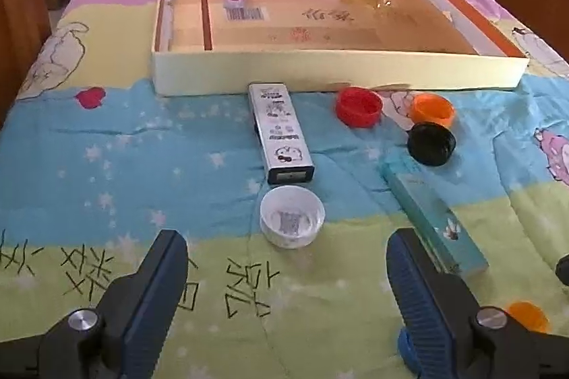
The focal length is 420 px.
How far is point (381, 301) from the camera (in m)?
0.174
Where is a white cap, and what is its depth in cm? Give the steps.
Pixel: (292, 215)
Endpoints: (259, 217), (325, 217)
Size in pixels = 325 - 259 = 66 px
Physical size: about 3.1 cm
Distance from the camera = focal length * physical size / size in pixels = 420 * 3.1 / 66 = 19.7 cm
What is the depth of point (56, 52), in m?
0.281
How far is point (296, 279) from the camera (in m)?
0.178
